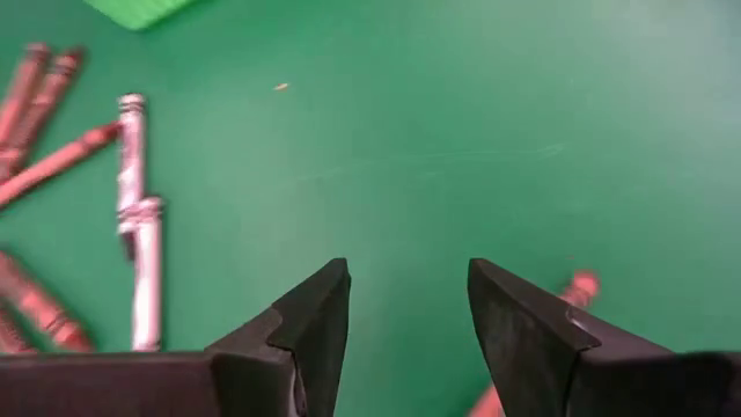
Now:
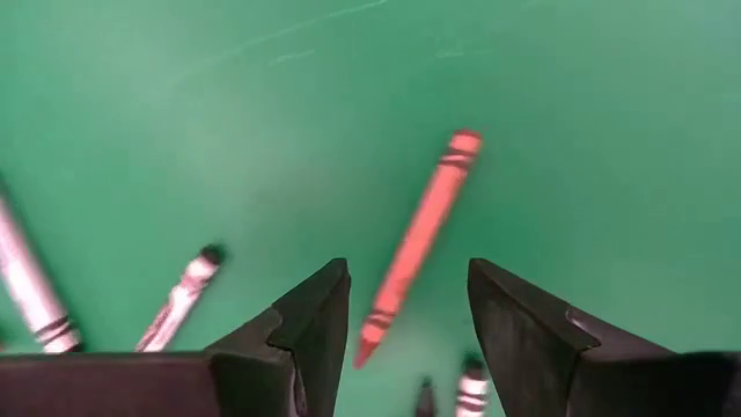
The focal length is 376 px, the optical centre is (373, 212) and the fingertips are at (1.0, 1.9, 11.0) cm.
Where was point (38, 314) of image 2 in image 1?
[142, 334]
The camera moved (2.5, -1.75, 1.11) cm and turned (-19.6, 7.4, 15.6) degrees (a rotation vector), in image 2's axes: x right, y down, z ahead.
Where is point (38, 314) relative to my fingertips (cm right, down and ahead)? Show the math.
Match in image 1: (142, 334)
Lens distortion: small
With the camera's turn undone = (142, 334) rotated by (19.6, -7.4, -15.6) degrees = (117, 271)
Disparity in x = 117 - 38 = 79 px
Pixels from centre = 117 - 373 = -256 px
Depth = (focal length * move right - pixels from centre * move ahead) / disparity = (376 * 2.5 - (-256) * 1.11) / 79 = (940 - (-284.16)) / 79 = 1224.16 / 79 = 15.5 cm
Right of the camera ~ -14.0 cm
Down from the camera ~ 4.2 cm
Offset = (right, down, depth) - fingertips = (-14.0, 4.2, 15.5) - (1.0, 1.9, 11.0) = (-15.0, 2.3, 4.5) cm
If I closed now, would that point be between the fingertips? no
